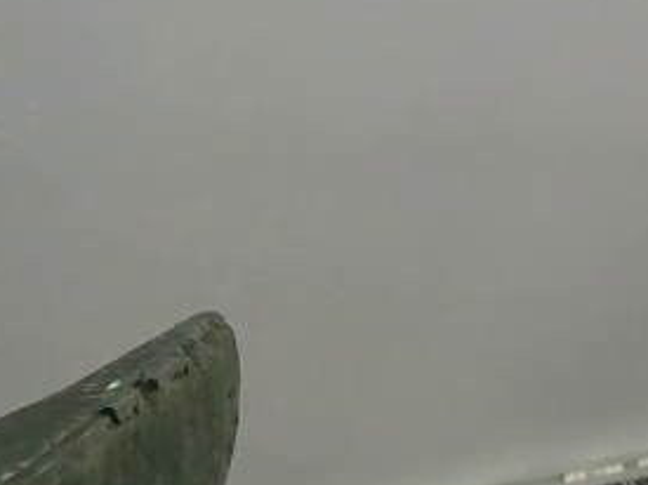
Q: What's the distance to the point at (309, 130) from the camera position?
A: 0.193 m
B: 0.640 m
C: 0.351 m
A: B: 0.640 m
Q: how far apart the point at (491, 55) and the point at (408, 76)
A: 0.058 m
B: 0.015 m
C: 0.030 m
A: A: 0.058 m
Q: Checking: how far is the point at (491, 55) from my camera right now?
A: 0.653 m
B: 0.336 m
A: A: 0.653 m
